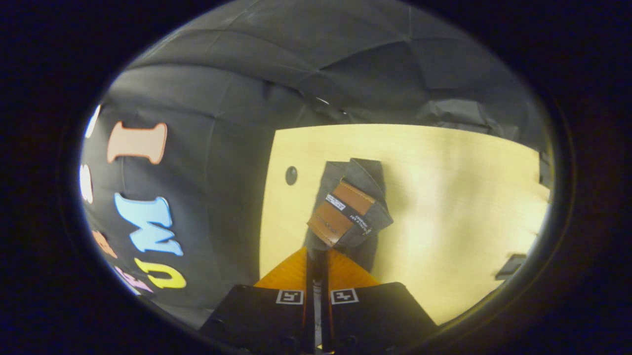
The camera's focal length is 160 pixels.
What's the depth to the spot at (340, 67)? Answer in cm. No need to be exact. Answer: 38 centimeters.
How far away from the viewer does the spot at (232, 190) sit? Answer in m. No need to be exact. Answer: 0.58 meters.
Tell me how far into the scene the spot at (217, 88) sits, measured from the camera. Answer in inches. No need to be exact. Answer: 16 inches.
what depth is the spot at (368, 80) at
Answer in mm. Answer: 446 millimeters.
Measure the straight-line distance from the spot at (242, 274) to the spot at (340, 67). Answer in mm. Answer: 1144 millimeters.
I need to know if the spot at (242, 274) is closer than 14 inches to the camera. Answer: No.
